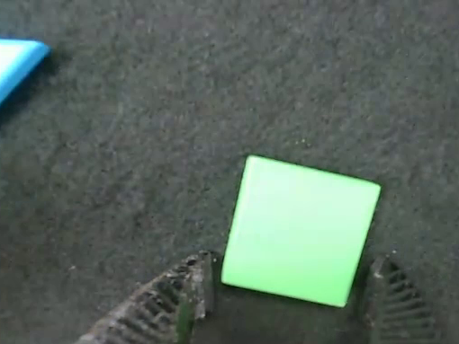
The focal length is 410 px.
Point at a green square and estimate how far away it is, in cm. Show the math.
Position in the image: (301, 224)
Edge pixels: (234, 218), (362, 247)
Span in the image = sqrt((362 - 234)^2 + (247 - 218)^2) = 131 px
Actual span ≈ 3.7 cm
Distance = focal length * actual span / span in the image = 410 * 3.7 / 131 = 11.6 cm
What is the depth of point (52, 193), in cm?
11.3
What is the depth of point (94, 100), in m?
0.11
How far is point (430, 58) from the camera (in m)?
0.11
